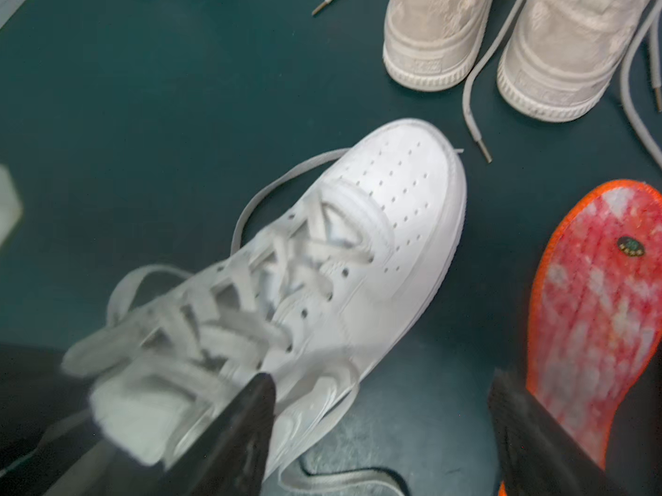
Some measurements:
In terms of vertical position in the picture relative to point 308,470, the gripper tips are further up.
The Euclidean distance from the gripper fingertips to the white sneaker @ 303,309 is 6.2 centimeters.
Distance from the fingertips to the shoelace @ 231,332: 6.9 centimeters.
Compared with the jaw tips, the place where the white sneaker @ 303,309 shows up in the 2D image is higher.
